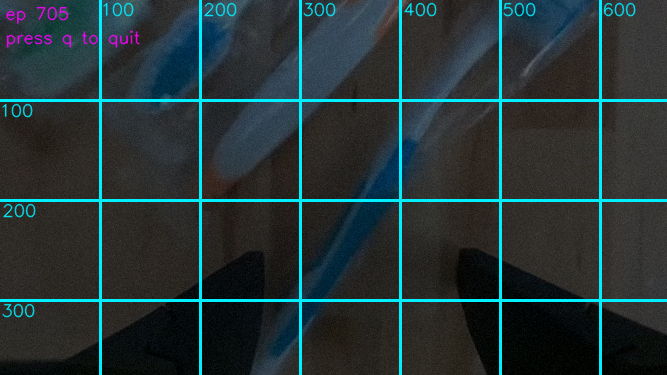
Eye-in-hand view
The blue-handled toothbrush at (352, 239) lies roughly 0.9 cm from the fingertips.
